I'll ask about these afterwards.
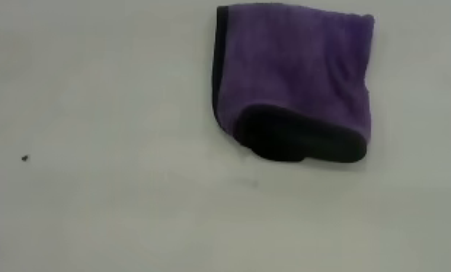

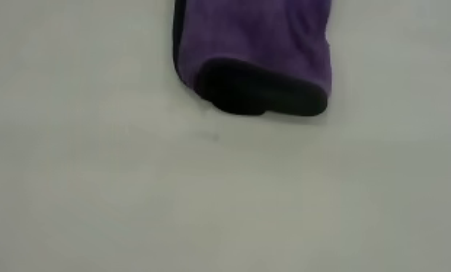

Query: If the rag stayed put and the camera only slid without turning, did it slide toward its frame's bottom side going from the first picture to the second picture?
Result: yes
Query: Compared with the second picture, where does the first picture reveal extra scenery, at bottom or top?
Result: top
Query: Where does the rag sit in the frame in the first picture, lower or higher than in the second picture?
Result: lower
